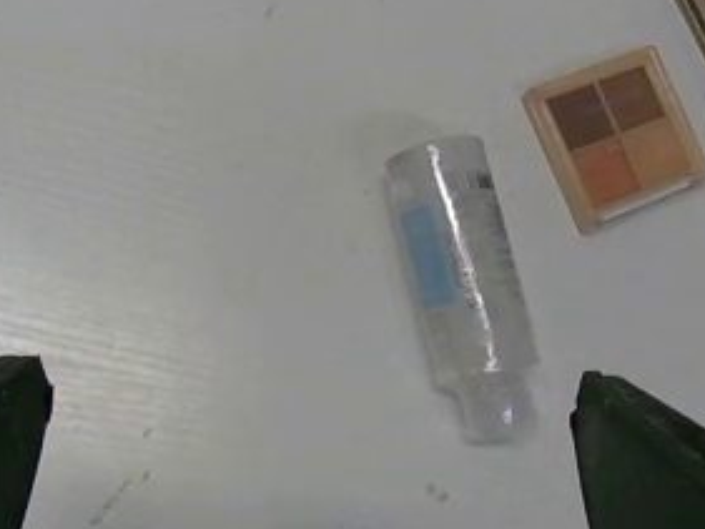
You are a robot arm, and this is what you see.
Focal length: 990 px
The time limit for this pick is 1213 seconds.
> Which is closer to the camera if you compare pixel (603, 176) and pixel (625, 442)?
Pixel (625, 442).
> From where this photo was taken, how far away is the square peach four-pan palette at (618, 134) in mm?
437 mm.
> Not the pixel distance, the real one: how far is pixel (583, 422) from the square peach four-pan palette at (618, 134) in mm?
314 mm.
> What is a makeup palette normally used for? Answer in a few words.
Applying colour to the face
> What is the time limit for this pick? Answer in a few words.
1213 seconds
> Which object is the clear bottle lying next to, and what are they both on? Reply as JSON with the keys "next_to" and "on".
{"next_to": "four-pan makeup palette", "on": "white surface"}
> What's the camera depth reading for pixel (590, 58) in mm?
447 mm.
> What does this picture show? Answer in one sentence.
A clear plastic bottle with a blue patch lies on a scuffed white surface near a four-pan makeup palette, with two dark gripper fingers at the lower edges.
